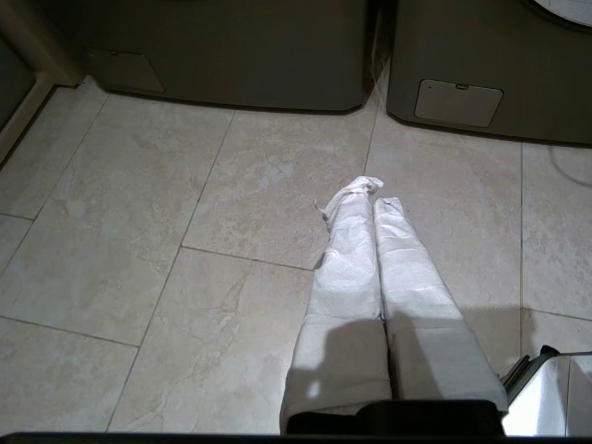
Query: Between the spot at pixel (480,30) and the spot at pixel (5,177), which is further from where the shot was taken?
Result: spot at pixel (5,177)
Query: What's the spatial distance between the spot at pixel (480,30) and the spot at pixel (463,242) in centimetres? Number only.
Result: 40.0
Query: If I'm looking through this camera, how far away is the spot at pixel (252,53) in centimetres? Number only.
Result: 85.7
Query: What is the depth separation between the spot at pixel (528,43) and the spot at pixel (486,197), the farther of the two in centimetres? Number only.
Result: 17.3
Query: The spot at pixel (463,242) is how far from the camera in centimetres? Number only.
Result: 79.8
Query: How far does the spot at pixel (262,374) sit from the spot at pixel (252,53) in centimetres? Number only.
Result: 64.4
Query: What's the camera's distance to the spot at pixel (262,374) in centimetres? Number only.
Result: 73.5
